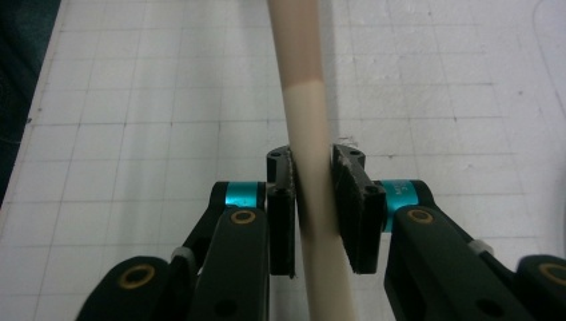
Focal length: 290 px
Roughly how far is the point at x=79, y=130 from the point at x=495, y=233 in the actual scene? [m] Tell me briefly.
Just about 0.203 meters.
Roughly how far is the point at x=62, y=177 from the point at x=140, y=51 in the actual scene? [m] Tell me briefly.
Just about 0.077 meters.
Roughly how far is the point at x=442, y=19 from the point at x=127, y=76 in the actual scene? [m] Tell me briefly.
Just about 0.179 meters.
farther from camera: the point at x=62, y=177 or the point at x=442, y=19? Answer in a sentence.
The point at x=442, y=19, it's more distant.
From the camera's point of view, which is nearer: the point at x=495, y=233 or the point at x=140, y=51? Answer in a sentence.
The point at x=495, y=233 is nearer the lens.
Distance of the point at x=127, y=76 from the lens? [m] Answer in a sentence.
That's 0.155 meters.
